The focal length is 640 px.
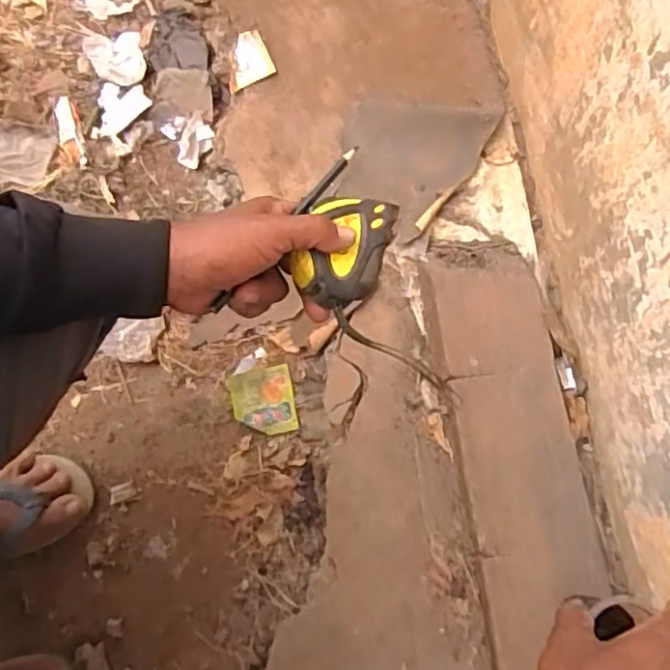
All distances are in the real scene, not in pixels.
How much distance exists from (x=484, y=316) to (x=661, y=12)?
336 millimetres

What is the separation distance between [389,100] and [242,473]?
19.97 inches

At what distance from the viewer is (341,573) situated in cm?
72.1

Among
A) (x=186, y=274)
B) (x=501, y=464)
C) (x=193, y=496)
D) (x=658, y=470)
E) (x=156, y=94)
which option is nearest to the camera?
(x=186, y=274)

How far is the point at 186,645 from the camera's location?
0.74 meters

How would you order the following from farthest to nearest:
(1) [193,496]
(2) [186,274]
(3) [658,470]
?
(1) [193,496]
(3) [658,470]
(2) [186,274]

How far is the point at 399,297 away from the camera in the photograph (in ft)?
2.55

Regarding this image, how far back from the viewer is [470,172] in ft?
2.62

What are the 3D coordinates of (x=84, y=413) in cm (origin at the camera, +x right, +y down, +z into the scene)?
(-31.4, 9.5, 80.6)

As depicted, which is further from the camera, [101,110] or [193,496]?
[101,110]

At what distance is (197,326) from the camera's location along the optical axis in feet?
2.66

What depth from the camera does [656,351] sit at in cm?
56.4

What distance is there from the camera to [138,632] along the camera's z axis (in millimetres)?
750

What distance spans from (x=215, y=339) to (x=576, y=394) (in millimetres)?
424

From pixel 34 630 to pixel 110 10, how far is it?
88.7cm

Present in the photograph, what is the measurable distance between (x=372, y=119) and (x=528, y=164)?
20.8 centimetres

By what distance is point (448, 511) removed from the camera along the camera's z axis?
71.4 cm

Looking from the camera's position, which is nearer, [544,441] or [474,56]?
[544,441]

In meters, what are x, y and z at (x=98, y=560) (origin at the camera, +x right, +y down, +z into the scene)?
(-0.270, 0.252, 0.756)

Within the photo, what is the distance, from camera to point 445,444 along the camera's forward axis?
2.403 feet

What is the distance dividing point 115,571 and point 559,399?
533mm

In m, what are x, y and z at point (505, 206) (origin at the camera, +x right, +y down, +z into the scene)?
(0.210, -0.162, 0.788)
